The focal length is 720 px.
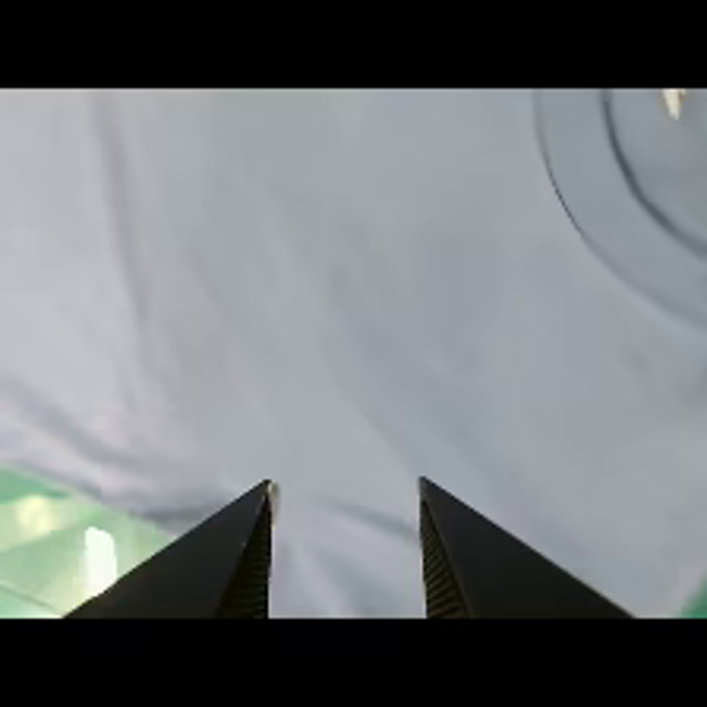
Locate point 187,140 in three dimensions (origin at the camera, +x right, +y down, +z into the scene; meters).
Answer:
(-0.055, -0.117, 0.335)

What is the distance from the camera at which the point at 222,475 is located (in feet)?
1.288

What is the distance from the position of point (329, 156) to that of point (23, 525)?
35.6 centimetres

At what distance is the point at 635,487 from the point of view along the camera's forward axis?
0.276 metres

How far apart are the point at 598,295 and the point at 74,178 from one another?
26.6 cm

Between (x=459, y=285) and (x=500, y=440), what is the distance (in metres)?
0.066

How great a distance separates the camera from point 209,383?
373mm

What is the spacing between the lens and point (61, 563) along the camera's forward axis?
0.505 metres

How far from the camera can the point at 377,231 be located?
30.2 centimetres

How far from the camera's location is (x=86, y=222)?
15.09 inches

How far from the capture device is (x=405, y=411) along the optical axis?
320 millimetres

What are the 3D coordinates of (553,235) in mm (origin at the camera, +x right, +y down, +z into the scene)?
(90, -58, 264)

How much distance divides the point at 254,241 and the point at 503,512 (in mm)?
165

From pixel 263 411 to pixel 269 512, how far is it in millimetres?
211

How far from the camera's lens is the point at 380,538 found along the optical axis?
35.2 cm

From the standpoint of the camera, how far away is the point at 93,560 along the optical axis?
487mm

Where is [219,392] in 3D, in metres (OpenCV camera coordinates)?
(-0.045, 0.000, 0.372)

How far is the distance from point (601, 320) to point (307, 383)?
13.5cm
